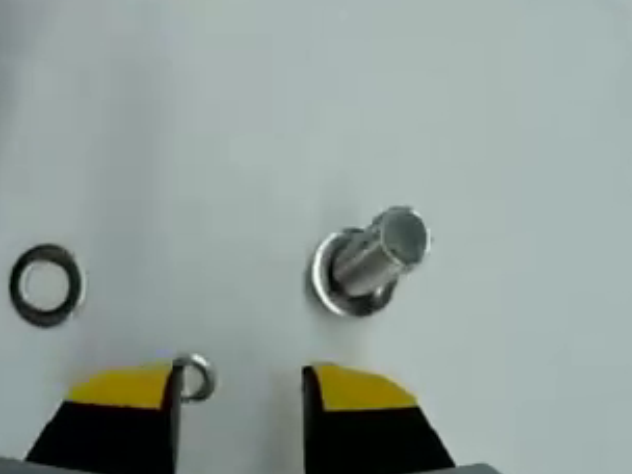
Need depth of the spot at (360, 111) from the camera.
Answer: 215 mm
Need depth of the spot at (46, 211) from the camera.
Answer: 169 mm
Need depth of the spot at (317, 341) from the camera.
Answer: 179 mm
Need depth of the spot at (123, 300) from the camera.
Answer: 167 mm
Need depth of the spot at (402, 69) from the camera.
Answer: 228 mm
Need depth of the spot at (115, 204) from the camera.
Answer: 177 mm
